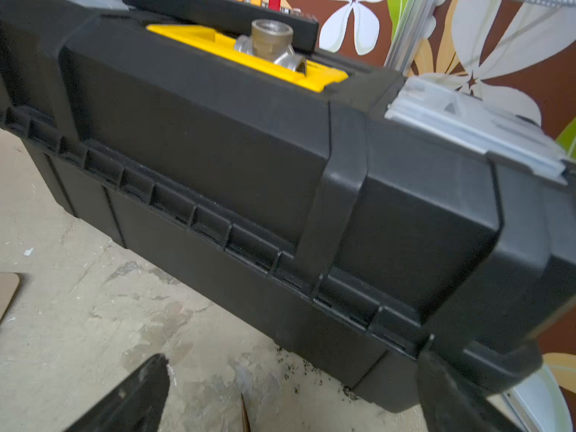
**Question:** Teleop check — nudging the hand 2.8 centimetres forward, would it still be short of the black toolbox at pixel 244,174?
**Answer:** Yep

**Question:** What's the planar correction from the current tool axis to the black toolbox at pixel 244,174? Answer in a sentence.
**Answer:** Move 3 centimetres to the left and 5 centimetres up to align with the black toolbox at pixel 244,174.

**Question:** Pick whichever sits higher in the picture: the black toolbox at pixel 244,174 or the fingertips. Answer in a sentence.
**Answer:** The black toolbox at pixel 244,174 is higher in the picture.

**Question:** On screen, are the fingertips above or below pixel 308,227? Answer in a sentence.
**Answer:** In the 2D image, the fingertips are below pixel 308,227.

